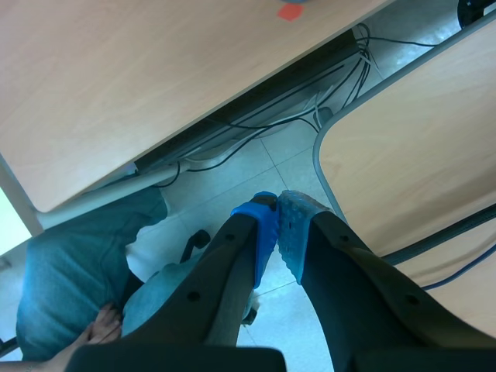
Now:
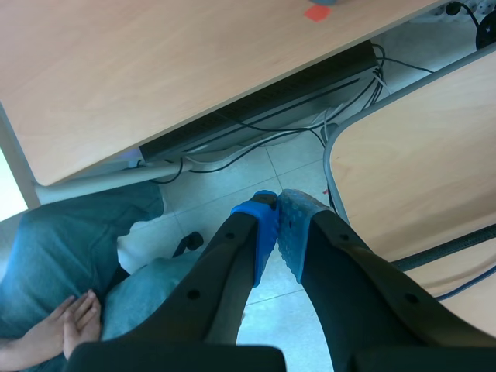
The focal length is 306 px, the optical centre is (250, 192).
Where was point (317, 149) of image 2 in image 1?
[311, 135]
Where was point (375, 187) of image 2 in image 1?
[368, 181]
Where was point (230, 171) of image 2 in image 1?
[228, 166]
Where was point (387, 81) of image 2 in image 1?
[374, 58]
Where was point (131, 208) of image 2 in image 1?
[135, 215]
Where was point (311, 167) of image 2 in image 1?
[308, 153]
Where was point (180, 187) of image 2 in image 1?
[180, 188]
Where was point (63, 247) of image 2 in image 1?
[73, 264]
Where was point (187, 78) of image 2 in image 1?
[168, 92]
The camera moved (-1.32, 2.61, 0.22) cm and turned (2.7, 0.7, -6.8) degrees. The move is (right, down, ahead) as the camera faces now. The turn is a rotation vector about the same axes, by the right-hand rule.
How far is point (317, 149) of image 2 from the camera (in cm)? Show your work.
Match in image 1: (311, 135)
Lens distortion: small
With the camera's turn undone = (311, 135) rotated by (-2.7, -0.7, 6.8) degrees = (312, 157)
Shift in y = 157 - 149 = 8 px, too small to triangulate
Depth: about 108.9 cm
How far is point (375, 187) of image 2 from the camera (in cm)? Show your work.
Match in image 1: (368, 181)
Lens distortion: small
With the camera's turn undone = (368, 181) rotated by (-2.7, -0.7, 6.8) degrees = (363, 209)
Shift in y = 209 - 187 = 22 px
Pixels from centre = 209 - 192 = 17 px
Depth = (focal length * move down - pixels from centre * move ahead) / shift = (306 * 2.61 - 17 * 0.22) / 22 = (798.66 - 3.74) / 22 = 794.92 / 22 = 36.1 cm
